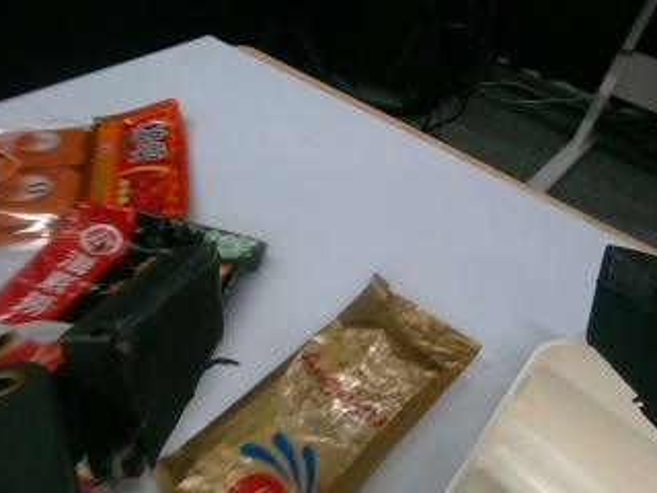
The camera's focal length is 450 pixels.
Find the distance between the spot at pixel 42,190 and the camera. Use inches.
About 15.3in.
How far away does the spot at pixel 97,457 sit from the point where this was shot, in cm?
Looks like 7.0cm.
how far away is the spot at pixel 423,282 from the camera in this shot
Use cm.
The camera is 36.3cm from the spot at pixel 423,282.
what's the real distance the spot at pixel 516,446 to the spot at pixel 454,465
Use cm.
Around 4.0cm, point to point.
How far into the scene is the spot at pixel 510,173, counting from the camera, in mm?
1552mm.
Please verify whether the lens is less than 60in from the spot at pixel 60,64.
Yes
